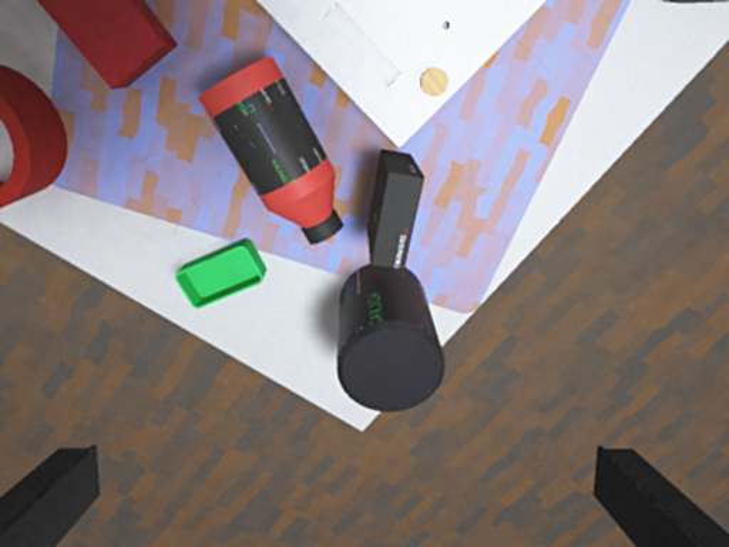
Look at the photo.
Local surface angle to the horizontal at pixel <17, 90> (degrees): 90
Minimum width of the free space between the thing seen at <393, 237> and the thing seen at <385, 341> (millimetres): 26
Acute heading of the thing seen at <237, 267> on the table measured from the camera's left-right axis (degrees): 23
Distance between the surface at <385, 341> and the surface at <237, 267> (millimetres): 160
